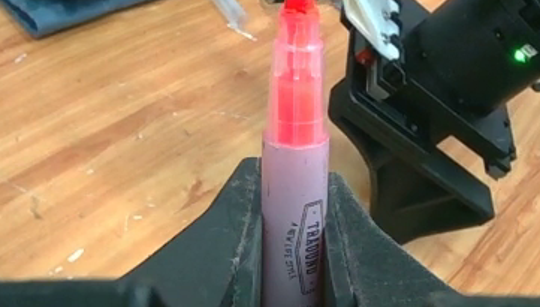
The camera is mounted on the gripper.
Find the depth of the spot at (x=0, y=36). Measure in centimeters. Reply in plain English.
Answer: As far as I can tell, the spot at (x=0, y=36) is 42.1 cm from the camera.
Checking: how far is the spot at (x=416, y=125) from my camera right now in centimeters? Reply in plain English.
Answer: The estimated depth of the spot at (x=416, y=125) from the camera is 29.5 cm.
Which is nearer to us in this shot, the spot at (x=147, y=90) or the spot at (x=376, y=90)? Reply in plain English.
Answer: Between the spot at (x=147, y=90) and the spot at (x=376, y=90), the one closer to the camera is the spot at (x=376, y=90).
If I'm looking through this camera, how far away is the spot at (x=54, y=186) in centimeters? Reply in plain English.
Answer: Relative to the camera, the spot at (x=54, y=186) sits at a depth of 35.5 cm.
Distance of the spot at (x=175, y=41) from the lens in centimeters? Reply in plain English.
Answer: The camera sees the spot at (x=175, y=41) at a depth of 45.7 cm.
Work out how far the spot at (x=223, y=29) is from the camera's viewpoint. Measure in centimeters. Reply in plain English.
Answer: The spot at (x=223, y=29) sits 47.8 cm from the camera.
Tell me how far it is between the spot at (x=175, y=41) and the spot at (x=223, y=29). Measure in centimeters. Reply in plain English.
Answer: The estimated distance from the spot at (x=223, y=29) to the spot at (x=175, y=41) is 4.0 cm.
